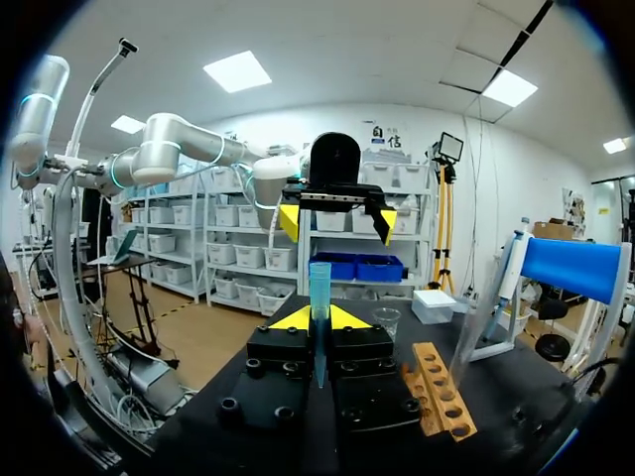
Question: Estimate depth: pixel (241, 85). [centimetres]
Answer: 187.6 cm

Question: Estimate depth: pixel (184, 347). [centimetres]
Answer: 124.9 cm

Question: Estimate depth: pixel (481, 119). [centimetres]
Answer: 198.4 cm

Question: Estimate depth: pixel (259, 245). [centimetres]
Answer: 246.3 cm

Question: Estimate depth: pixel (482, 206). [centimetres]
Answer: 208.6 cm

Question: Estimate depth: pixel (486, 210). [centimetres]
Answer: 207.7 cm

